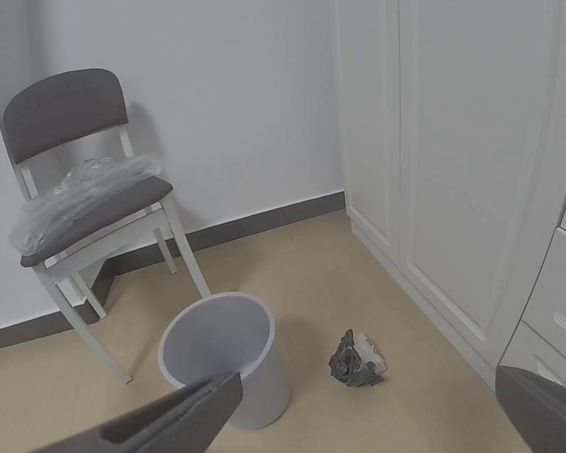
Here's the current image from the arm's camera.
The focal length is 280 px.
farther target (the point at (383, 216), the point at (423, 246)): the point at (383, 216)
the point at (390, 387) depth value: 54.1 cm
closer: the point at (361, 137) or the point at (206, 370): the point at (206, 370)
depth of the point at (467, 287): 45.7 cm
